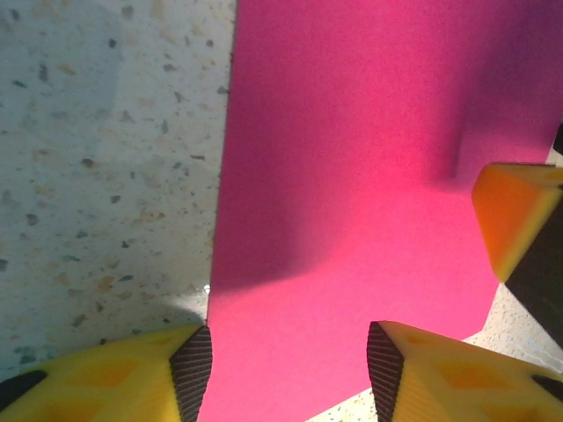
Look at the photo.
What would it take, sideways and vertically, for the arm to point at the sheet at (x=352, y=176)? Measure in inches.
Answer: 0.8 in to the right, 1.4 in up.
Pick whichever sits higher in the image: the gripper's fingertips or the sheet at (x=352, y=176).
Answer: The sheet at (x=352, y=176).
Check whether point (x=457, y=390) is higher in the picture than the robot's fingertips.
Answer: No.
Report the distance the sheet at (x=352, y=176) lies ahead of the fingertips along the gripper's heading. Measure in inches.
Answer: Approximately 1.2 in.
